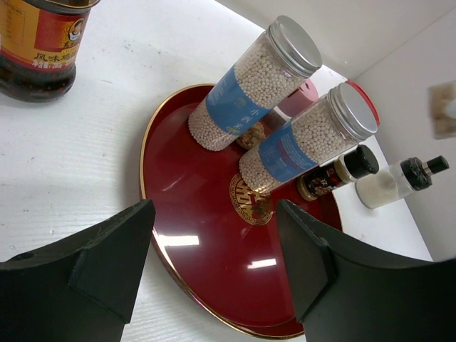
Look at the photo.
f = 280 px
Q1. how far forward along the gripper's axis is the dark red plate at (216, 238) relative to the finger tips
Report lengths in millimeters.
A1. 49

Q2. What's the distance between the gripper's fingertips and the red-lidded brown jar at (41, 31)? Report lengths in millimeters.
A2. 159

